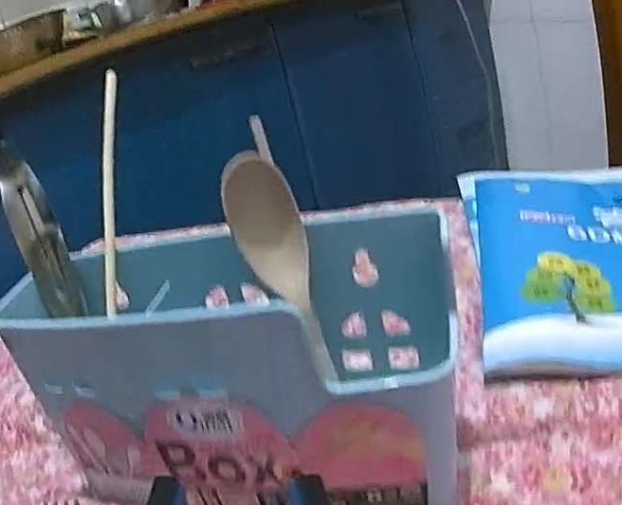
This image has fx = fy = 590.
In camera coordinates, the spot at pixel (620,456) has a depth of 22.7 cm.
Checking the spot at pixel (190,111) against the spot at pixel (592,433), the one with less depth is the spot at pixel (592,433).
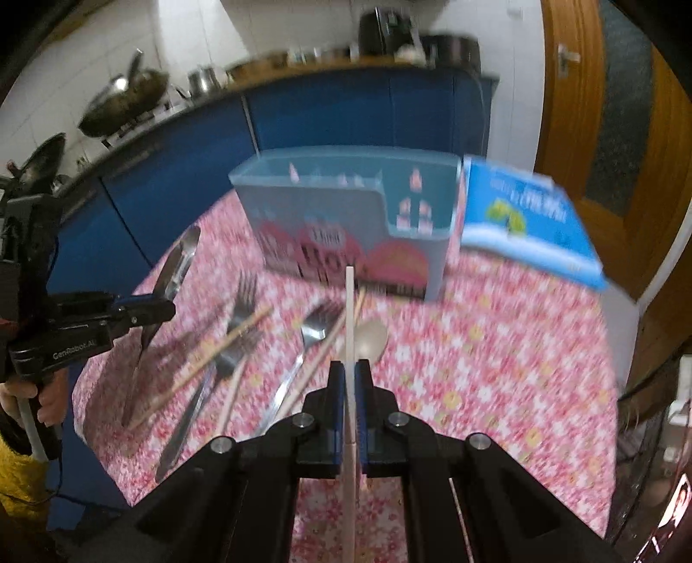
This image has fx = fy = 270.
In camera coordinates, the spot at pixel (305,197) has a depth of 19.6 cm.
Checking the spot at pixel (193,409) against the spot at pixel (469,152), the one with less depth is the spot at pixel (193,409).
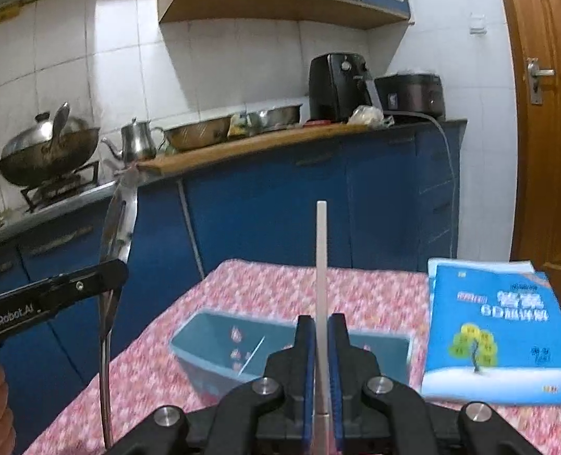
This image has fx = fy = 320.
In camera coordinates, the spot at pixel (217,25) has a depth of 108.1 cm.
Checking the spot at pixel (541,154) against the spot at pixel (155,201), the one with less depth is the spot at pixel (155,201).
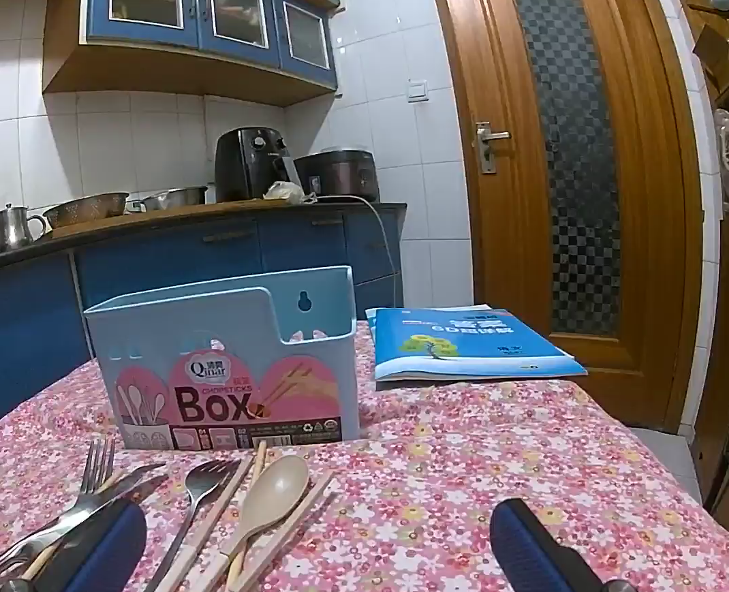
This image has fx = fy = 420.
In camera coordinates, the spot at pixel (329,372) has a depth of 25.8 cm.
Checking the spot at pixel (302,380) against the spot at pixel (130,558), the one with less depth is the spot at pixel (130,558).
